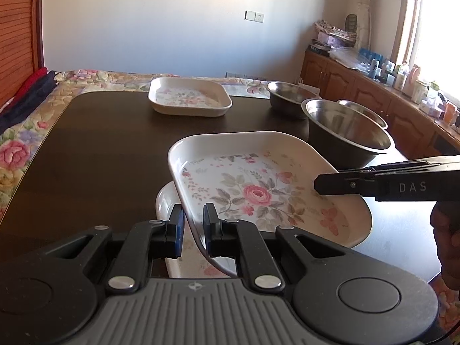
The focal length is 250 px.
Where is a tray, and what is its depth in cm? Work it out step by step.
Pixel: (172, 96)
Edge pixels: (148, 94), (230, 98)
Apparent size = √((230 - 148)² + (98 - 94)²) = 82 px
Actual size ≈ 14.7 cm
Distance from the camera = focal length × actual size / apparent size = 250 × 14.7 / 82 = 44.8 cm
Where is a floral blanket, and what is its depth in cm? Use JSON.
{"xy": [11, 153], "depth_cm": 55.9}
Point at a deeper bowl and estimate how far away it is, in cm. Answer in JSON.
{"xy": [344, 128], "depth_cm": 38.8}
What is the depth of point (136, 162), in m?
0.288
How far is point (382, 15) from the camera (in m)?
1.357
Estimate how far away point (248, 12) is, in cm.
181.7
